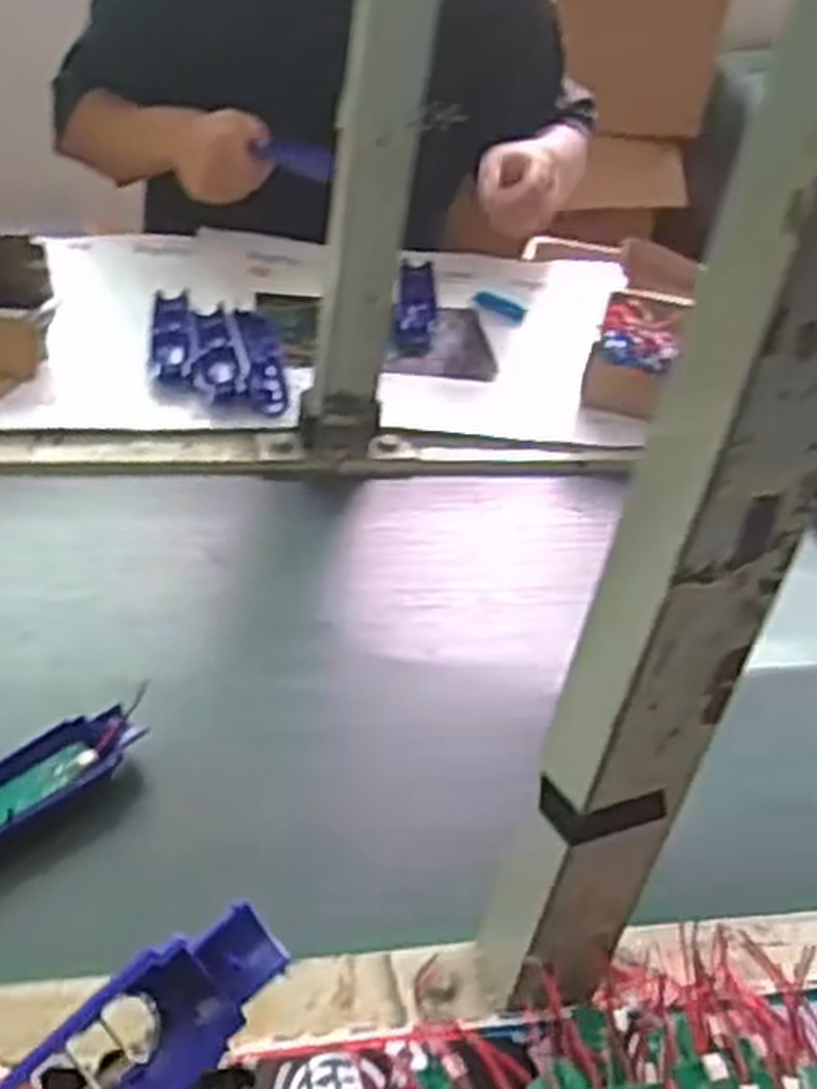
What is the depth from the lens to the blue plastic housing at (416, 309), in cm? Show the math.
Edge pixels: (421, 261), (412, 357)
Real span parallel to the image plane ≈ 9.0 cm
Span in the image = √((421 - 412)² + (357 - 261)²) = 96 px
Focal length ≈ 1130 px
Depth = focal length · real span / span in the image = 1130 · 9.0 / 96 = 105.9 cm
